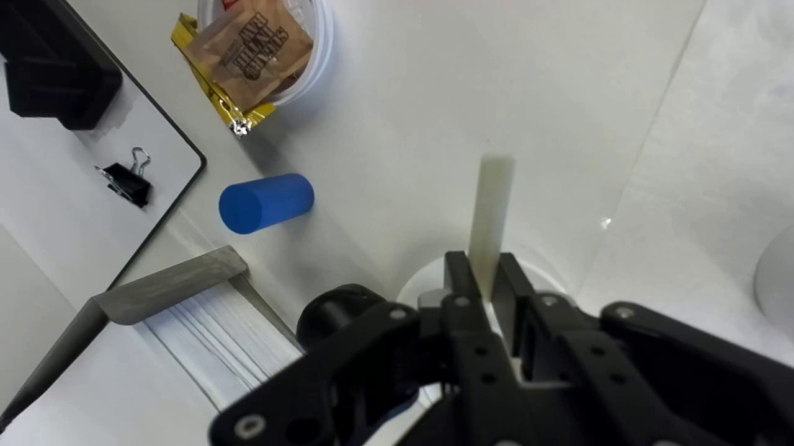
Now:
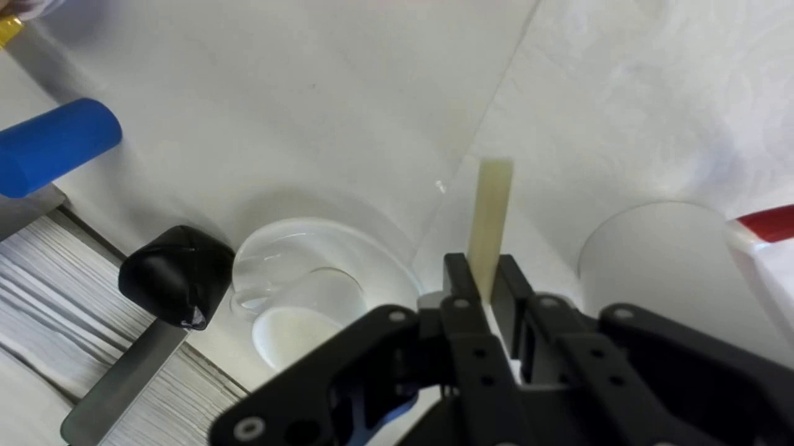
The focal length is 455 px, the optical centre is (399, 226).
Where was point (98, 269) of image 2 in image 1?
[265, 331]
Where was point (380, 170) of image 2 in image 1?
[543, 210]
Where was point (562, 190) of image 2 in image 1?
[726, 210]
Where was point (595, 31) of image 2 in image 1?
[736, 66]
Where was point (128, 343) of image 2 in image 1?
hidden
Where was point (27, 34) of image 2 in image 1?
[259, 128]
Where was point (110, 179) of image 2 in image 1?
[291, 245]
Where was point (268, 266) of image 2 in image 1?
hidden
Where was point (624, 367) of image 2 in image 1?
on the gripper
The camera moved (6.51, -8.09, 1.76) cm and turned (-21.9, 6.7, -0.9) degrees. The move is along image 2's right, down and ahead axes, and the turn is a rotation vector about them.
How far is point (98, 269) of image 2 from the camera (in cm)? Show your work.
Same point in image 1: (265, 331)
Lens distortion: small
Without the rotation = (265, 331) rotated by (21.9, -6.7, 0.9) degrees = (206, 153)
Shift in y = 153 - 269 = -116 px
Pixels from centre = 153 - 226 = -73 px
Depth = (focal length * move down - pixels from centre * move ahead) / shift = (455 * (-8.09) - (-73) * 1.76) / (-116) = (-3680.95 - (-128.48)) / (-116) = -3552.47 / (-116) = 30.6 cm
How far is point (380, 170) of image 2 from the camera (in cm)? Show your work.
Same point in image 1: (543, 210)
Lens distortion: small
Without the rotation = (543, 210) rotated by (21.9, -6.7, 0.9) degrees = (498, 30)
Shift in y = 30 - 170 = -140 px
Pixels from centre = 30 - 226 = -196 px
Depth = (focal length * move down - pixels from centre * move ahead) / shift = (455 * (-8.09) - (-196) * 1.76) / (-140) = (-3680.95 - (-344.96)) / (-140) = -3335.99 / (-140) = 23.8 cm
